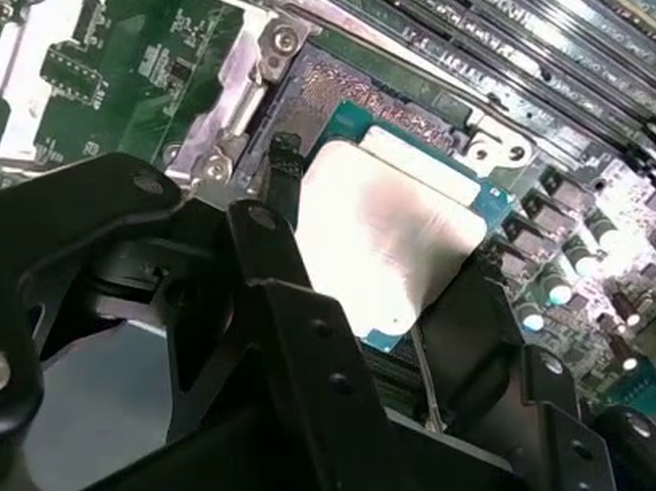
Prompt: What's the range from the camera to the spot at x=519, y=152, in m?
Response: 0.209m

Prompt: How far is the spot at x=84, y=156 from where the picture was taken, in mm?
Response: 209mm

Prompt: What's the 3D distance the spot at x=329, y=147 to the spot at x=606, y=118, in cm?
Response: 11.3cm

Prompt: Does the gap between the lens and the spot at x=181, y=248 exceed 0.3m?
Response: no

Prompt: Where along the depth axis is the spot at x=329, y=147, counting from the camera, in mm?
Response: 134mm

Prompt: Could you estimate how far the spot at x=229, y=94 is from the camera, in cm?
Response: 18.7cm

